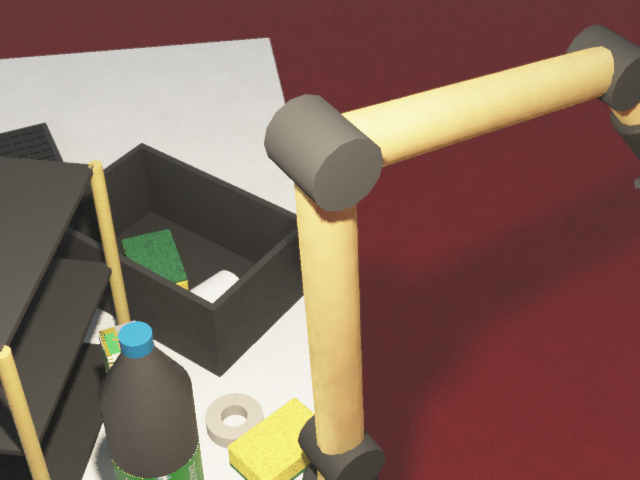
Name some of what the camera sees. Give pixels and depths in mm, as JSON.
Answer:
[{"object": "sponge", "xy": [272, 446], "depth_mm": 1121}]

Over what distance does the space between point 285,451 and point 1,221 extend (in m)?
0.400

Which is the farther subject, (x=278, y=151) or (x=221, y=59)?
(x=221, y=59)

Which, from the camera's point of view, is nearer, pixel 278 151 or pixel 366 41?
pixel 278 151

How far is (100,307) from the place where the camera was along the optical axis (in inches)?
52.34

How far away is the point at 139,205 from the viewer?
1452 millimetres

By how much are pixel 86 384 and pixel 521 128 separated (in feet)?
6.372

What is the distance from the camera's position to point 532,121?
2909 millimetres

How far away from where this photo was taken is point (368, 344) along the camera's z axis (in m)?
2.247

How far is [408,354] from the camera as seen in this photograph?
222.4 centimetres

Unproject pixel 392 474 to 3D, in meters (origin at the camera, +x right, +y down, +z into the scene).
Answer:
(0.146, 0.472, 1.984)

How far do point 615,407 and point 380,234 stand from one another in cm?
73.6

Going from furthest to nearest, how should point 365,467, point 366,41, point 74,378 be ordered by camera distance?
point 366,41
point 74,378
point 365,467

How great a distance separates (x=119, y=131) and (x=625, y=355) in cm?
125.7

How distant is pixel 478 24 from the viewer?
3.334m

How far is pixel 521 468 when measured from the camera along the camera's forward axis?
1996 millimetres

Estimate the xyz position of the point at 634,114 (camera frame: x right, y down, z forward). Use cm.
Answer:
(33.3, -13.3, 104.5)

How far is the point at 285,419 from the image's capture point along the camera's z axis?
114.9 cm
